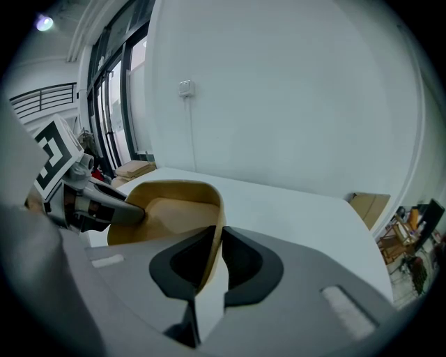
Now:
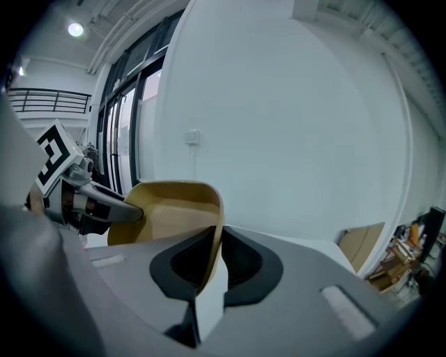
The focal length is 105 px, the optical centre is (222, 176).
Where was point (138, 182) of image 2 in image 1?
[137, 155]
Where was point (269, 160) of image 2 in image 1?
[274, 106]
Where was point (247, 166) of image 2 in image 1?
[250, 114]
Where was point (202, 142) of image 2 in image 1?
[198, 92]
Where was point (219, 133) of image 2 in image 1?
[216, 80]
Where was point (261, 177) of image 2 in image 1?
[266, 125]
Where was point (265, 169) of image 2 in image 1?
[271, 116]
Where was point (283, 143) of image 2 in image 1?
[289, 88]
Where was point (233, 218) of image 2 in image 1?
[236, 174]
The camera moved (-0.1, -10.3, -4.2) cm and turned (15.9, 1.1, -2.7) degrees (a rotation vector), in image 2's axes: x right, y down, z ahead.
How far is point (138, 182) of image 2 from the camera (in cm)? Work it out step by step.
Same point in image 1: (137, 155)
Lens distortion: too large to triangulate
Depth ≈ 139.2 cm
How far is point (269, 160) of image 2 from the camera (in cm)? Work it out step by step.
Same point in image 1: (274, 106)
Lens distortion: too large to triangulate
Depth ≈ 51.3 cm
